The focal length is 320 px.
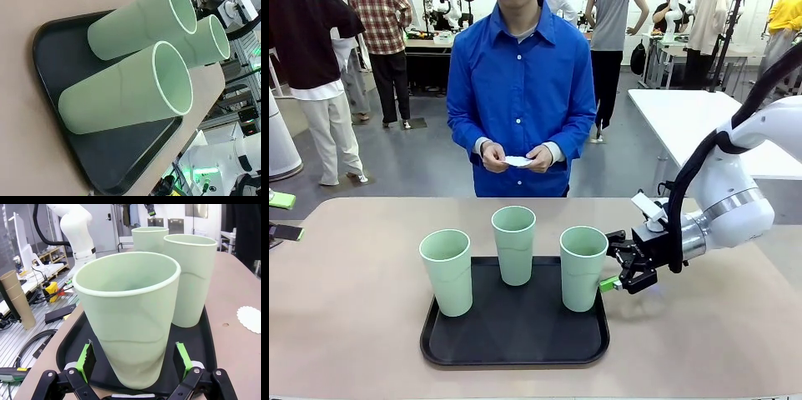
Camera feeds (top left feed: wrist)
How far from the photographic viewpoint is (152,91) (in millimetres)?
323

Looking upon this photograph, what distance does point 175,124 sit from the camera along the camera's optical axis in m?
0.638

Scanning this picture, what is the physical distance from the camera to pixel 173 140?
63.4cm

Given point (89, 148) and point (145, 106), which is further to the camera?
point (89, 148)

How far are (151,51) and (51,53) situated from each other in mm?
157

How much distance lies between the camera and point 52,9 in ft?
1.429

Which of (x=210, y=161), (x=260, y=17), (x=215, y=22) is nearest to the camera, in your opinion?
(x=215, y=22)

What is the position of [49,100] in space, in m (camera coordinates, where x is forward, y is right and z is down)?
(0.397, -0.102, 0.004)

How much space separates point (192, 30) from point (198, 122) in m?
0.351

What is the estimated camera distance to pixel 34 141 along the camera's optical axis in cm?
37.0

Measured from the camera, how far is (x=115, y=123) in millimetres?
375

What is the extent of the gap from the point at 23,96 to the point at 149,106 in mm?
152

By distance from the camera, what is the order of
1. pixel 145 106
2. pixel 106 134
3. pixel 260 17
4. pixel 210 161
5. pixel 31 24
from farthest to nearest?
pixel 210 161 > pixel 260 17 > pixel 106 134 > pixel 31 24 > pixel 145 106

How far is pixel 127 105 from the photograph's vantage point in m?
0.345

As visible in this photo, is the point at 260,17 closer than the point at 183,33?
No

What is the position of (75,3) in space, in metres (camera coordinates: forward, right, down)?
(0.476, -0.087, -0.142)

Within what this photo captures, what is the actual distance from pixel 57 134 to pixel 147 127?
20.1 centimetres

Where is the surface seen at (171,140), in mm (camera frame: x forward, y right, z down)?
(625, 78, 84)

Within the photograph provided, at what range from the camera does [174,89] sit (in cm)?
38.5

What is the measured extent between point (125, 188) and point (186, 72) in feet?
0.653

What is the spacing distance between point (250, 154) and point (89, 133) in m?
0.630

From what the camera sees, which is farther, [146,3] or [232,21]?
[232,21]

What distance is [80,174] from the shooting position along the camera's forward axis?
41.7 centimetres
